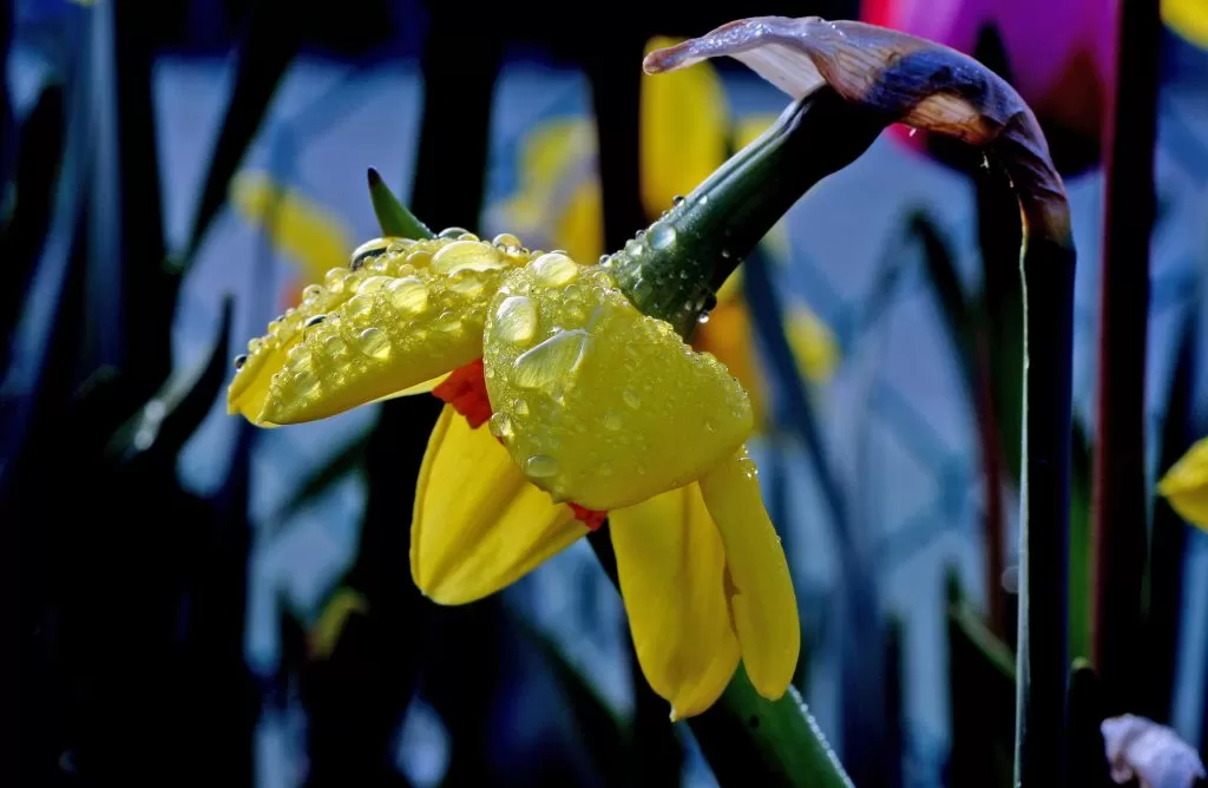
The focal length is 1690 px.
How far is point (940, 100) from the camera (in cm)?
16.2
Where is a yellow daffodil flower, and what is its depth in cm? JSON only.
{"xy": [552, 442], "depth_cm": 15.4}
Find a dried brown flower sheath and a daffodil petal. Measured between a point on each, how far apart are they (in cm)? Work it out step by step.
Dried brown flower sheath: pixel (897, 93), depth ≈ 16.1 cm
Daffodil petal: pixel (379, 332), depth ≈ 16.6 cm
Offset across the image ≈ 5.5 cm
Depth offset = 16.6 - 16.1 = 0.5 cm
Straight-line distance = sqrt(offset across the image^2 + depth offset^2) = sqrt(5.5^2 + 0.5^2) = 5.5 cm
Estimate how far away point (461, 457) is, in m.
0.194
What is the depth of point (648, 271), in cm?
17.6
